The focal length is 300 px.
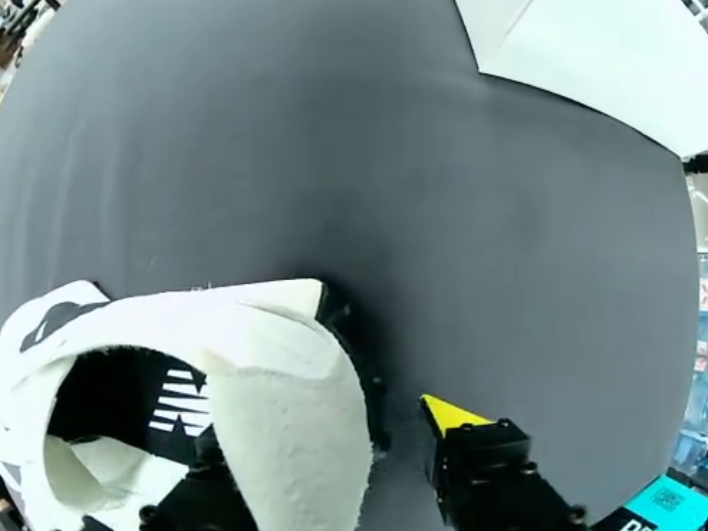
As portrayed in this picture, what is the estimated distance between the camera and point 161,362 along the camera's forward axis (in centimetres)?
10.4

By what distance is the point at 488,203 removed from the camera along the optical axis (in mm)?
156

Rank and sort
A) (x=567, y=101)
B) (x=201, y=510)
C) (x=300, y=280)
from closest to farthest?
(x=201, y=510) < (x=300, y=280) < (x=567, y=101)

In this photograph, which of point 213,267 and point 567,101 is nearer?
point 213,267

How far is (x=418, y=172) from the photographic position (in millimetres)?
155

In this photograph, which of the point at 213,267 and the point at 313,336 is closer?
the point at 313,336

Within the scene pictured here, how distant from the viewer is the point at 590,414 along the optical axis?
14.8cm

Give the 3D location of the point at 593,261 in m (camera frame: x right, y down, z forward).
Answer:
(0.161, -0.006, 0.157)

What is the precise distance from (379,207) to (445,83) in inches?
3.87

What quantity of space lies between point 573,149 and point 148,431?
0.30m

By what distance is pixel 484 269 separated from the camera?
0.499ft

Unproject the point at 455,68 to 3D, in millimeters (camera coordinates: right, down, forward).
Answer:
(66, -135, 163)

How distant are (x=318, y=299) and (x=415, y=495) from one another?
0.13 m

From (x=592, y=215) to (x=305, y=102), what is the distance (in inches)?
7.92

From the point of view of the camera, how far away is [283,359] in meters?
0.07

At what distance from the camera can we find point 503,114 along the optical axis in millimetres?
162

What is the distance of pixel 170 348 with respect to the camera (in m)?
0.07

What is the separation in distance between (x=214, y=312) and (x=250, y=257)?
0.07 m

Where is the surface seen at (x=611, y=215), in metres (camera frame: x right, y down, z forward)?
(0.188, -0.041, 0.161)

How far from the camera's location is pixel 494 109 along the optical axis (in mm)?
162

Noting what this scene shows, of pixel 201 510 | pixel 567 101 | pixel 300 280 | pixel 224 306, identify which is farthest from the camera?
pixel 567 101

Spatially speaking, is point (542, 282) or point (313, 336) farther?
point (542, 282)

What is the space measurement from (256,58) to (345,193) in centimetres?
11.8
